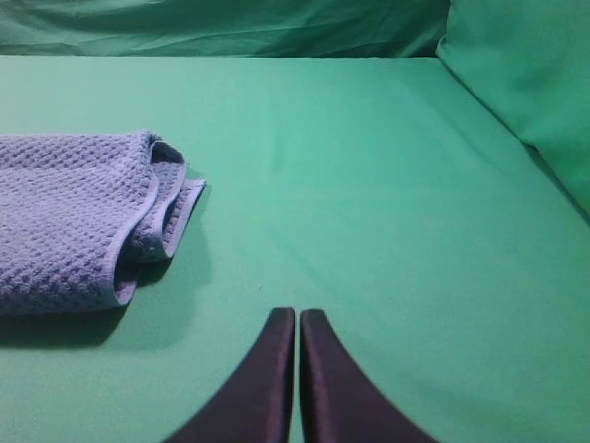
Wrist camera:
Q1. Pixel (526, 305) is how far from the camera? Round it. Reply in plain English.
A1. 29 cm or so.

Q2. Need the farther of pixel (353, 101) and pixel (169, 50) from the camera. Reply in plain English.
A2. pixel (169, 50)

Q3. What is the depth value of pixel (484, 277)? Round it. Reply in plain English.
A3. Around 31 cm.

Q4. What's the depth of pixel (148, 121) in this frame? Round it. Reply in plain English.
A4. Maybe 50 cm.

